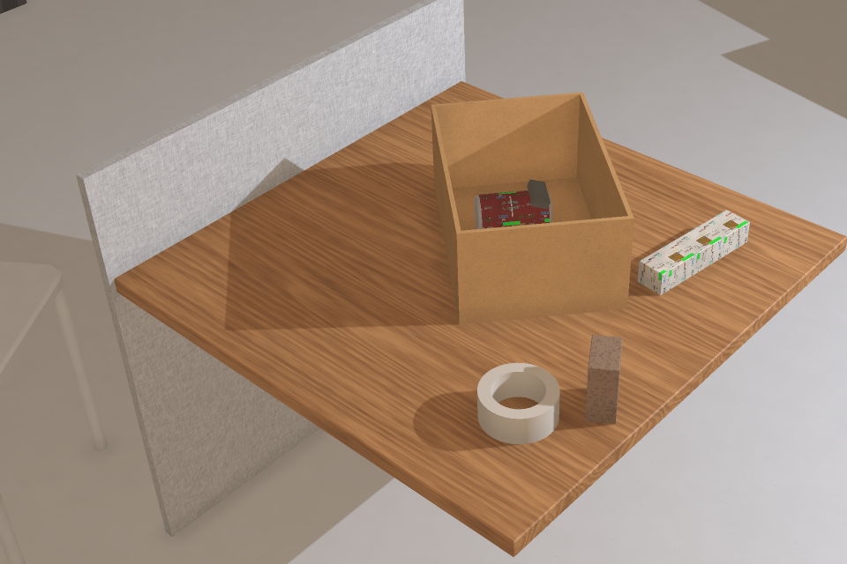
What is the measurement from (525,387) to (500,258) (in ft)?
0.660

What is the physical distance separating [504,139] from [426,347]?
466 millimetres

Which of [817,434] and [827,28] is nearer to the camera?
[817,434]

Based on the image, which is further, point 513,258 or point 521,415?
point 513,258

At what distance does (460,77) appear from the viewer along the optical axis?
2501 millimetres

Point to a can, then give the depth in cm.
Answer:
(509, 210), 203.5 cm

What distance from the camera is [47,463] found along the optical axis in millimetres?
2575

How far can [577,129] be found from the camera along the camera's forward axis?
7.026 ft

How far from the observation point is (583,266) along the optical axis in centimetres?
185.1

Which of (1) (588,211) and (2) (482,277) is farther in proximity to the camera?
(1) (588,211)

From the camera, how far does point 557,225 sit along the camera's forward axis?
1.800 m

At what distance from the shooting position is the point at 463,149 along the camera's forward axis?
7.037ft

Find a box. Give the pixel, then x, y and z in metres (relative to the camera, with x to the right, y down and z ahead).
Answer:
(693, 252), at (0.423, -0.046, 1.948)

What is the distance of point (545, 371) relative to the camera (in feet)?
5.685

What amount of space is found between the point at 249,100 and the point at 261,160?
123 mm

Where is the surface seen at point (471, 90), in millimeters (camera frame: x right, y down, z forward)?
(96, -382, 2474)

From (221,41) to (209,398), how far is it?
2.043 metres

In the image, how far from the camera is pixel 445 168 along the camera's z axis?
193.3cm

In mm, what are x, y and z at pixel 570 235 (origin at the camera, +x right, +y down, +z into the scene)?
(215, -68, 1814)
